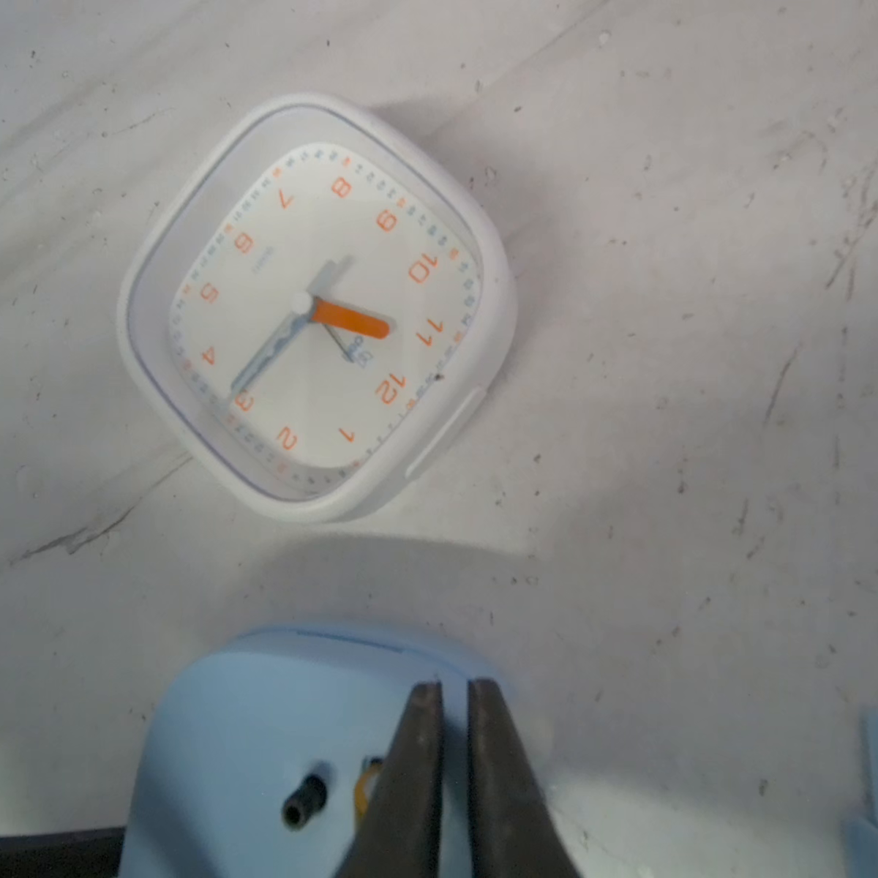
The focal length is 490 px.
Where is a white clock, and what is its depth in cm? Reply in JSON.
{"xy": [316, 300], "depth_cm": 12.9}
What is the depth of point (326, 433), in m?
0.129
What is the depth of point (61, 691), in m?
0.174
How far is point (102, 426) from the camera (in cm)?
18.9
